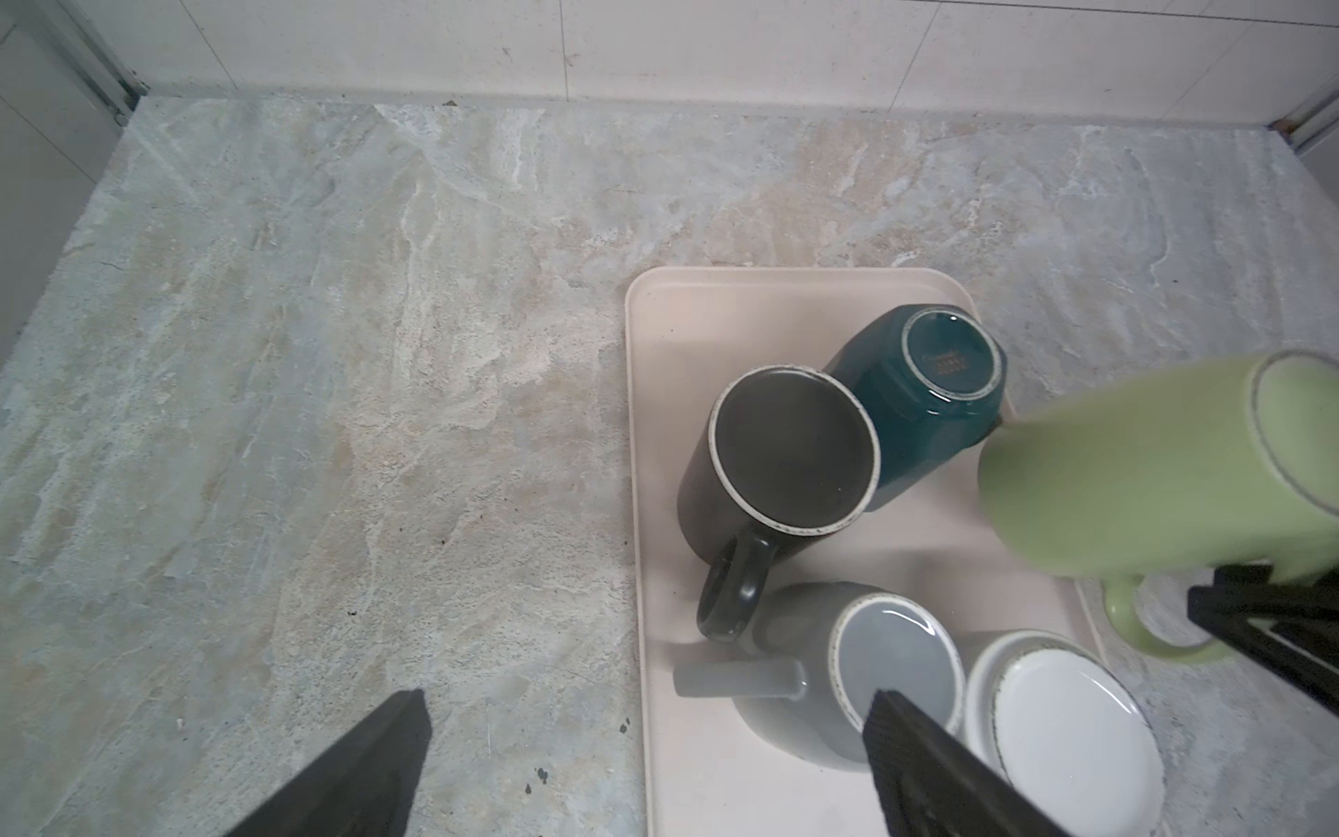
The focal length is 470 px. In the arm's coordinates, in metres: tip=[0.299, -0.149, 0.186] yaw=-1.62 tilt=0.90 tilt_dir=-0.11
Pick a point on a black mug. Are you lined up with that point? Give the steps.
Black mug: pixel (782, 455)
Going straight down, the gripper lands at: (624, 681)
Offset right in the image ≈ 0.064 m
Offset up in the image ≈ 0.085 m
Image right, in the arm's axes = (cos(yaw), sin(yaw)) = (cos(-1.62), sin(-1.62)) = (-0.049, -0.999)
Image up, in the arm's axes = (-sin(yaw), cos(yaw)) = (0.999, -0.049)
Move = offset right · image right + offset up · image up = 0.064 · (-0.049, -0.999) + 0.085 · (0.999, -0.049) = (0.082, -0.068) m
New position = tip + move = (0.299, -0.149) + (0.082, -0.068) = (0.381, -0.217) m
Length of the move = √(0.082² + (-0.068)²) = 0.107 m
Lined up (within 0.02 m)? 0.107 ≥ 0.02, so no
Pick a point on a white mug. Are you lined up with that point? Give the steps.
White mug: pixel (1065, 716)
Going straight down, the gripper lands at: (624, 681)
Offset right in the image ≈ 0.176 m
Offset up in the image ≈ -0.010 m
Image right, in the arm's axes = (cos(yaw), sin(yaw)) = (cos(-1.62), sin(-1.62)) = (-0.049, -0.999)
Image up, in the arm's axes = (-sin(yaw), cos(yaw)) = (0.999, -0.049)
Move = offset right · image right + offset up · image up = 0.176 · (-0.049, -0.999) + (-0.010) · (0.999, -0.049) = (-0.019, -0.175) m
New position = tip + move = (0.299, -0.149) + (-0.019, -0.175) = (0.280, -0.324) m
Length of the move = √((-0.019)² + (-0.175)²) = 0.176 m
Lined up (within 0.02 m)? 0.176 ≥ 0.02, so no
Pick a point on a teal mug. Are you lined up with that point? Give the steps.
Teal mug: pixel (921, 391)
Going straight down, the gripper lands at: (624, 681)
Offset right in the image ≈ 0.124 m
Offset up in the image ≈ 0.109 m
Image right, in the arm's axes = (cos(yaw), sin(yaw)) = (cos(-1.62), sin(-1.62)) = (-0.049, -0.999)
Image up, in the arm's axes = (-sin(yaw), cos(yaw)) = (0.999, -0.049)
Move = offset right · image right + offset up · image up = 0.124 · (-0.049, -0.999) + 0.109 · (0.999, -0.049) = (0.103, -0.129) m
New position = tip + move = (0.299, -0.149) + (0.103, -0.129) = (0.402, -0.278) m
Length of the move = √(0.103² + (-0.129)²) = 0.165 m
Lined up (within 0.02 m)? 0.165 ≥ 0.02, so no
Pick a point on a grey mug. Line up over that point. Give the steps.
Grey mug: pixel (870, 675)
Going straight down, the gripper lands at: (624, 681)
Offset right in the image ≈ 0.086 m
Offset up in the image ≈ 0.003 m
Image right, in the arm's axes = (cos(yaw), sin(yaw)) = (cos(-1.62), sin(-1.62)) = (-0.049, -0.999)
Image up, in the arm's axes = (-sin(yaw), cos(yaw)) = (0.999, -0.049)
Move = offset right · image right + offset up · image up = 0.086 · (-0.049, -0.999) + 0.003 · (0.999, -0.049) = (-0.001, -0.086) m
New position = tip + move = (0.299, -0.149) + (-0.001, -0.086) = (0.298, -0.235) m
Length of the move = √((-0.001)² + (-0.086)²) = 0.086 m
Lined up already (within 0.02 m)? 0.086 ≥ 0.02, so no
